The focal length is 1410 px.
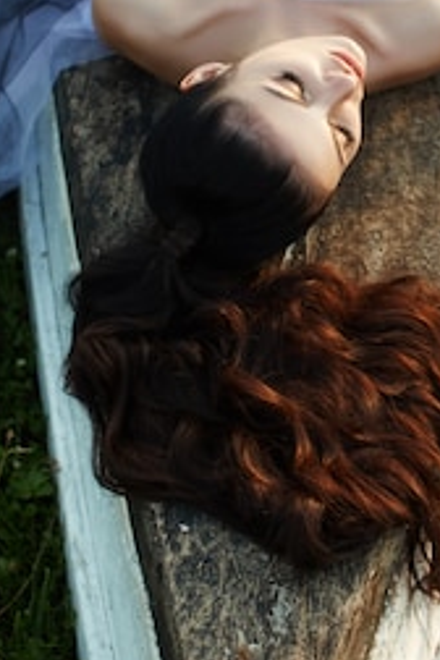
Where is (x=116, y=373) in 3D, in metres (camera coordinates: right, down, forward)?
(-0.19, 0.08, 2.65)

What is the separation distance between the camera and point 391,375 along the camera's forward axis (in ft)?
8.51

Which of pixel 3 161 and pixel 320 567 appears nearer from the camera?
pixel 320 567

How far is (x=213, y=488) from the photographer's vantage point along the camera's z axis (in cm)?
253

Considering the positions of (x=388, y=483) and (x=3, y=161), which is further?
(x=3, y=161)

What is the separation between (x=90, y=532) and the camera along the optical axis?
2.94m

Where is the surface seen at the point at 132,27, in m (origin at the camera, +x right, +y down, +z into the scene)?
(-0.20, -0.69, 3.20)

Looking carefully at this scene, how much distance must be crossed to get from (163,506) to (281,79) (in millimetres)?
838

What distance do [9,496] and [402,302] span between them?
3.61 ft

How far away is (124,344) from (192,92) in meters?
0.49

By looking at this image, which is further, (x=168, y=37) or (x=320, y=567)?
(x=168, y=37)

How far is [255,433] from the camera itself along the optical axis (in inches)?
99.9

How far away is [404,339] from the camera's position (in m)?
2.64

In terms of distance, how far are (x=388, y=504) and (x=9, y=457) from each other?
1180mm

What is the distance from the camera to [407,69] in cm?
321

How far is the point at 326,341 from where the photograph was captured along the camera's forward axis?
2582mm

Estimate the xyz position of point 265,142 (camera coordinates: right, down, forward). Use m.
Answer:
(0.08, -0.34, 2.54)

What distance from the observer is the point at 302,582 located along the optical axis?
8.17 feet

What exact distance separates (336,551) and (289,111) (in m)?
0.81

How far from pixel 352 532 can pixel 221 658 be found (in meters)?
0.30

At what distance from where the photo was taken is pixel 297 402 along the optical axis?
2.54 metres
